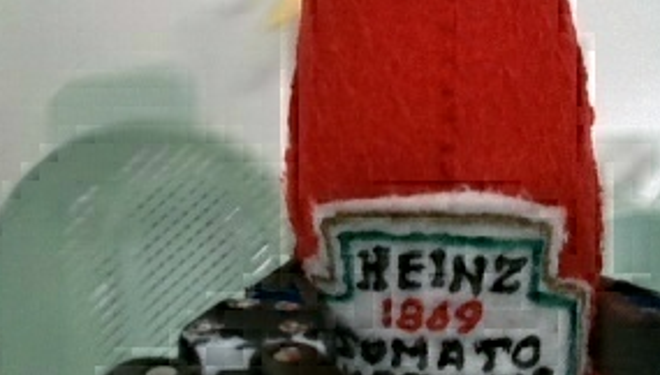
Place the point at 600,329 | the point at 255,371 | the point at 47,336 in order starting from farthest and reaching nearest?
1. the point at 47,336
2. the point at 600,329
3. the point at 255,371

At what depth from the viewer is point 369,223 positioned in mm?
139

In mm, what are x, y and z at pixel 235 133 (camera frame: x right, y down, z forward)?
(-56, -32, 421)

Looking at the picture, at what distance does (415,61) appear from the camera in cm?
14.1

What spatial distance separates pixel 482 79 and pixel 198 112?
11.83 inches

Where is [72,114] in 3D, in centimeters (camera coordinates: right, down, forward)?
(-15.1, -4.3, 41.4)

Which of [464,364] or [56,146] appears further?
[56,146]

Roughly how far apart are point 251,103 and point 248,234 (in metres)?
0.078

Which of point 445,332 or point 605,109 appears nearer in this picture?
point 445,332

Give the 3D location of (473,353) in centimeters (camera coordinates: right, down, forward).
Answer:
(2.7, 3.2, 14.0)

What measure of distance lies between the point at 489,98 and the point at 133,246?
0.315 metres

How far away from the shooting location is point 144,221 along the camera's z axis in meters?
0.416

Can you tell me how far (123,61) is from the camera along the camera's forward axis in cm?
41.7

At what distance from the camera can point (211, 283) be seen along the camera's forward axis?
416mm

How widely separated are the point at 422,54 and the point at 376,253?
4.0cm

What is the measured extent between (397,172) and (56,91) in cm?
32.8

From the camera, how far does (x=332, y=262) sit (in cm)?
14.1

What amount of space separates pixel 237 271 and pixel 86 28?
0.555ft

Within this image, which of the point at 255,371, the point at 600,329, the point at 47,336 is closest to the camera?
the point at 255,371

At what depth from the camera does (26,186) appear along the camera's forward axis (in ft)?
1.348

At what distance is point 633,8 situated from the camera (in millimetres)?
431

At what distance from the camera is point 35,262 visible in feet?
1.347
